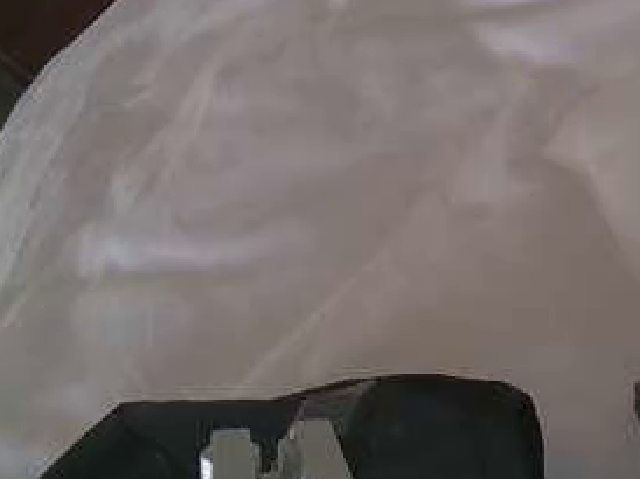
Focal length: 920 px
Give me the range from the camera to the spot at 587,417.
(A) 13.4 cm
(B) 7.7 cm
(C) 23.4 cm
(C)
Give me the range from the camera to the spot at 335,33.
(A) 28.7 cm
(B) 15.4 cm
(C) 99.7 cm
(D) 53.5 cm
(D)
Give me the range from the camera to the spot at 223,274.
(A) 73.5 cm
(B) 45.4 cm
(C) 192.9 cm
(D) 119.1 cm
(B)
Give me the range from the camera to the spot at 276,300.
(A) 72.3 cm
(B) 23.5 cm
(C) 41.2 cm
(C)
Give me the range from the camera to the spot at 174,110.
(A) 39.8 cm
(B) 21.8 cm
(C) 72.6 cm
(C)
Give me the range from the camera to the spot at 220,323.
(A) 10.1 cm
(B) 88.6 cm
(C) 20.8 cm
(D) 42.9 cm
(D)
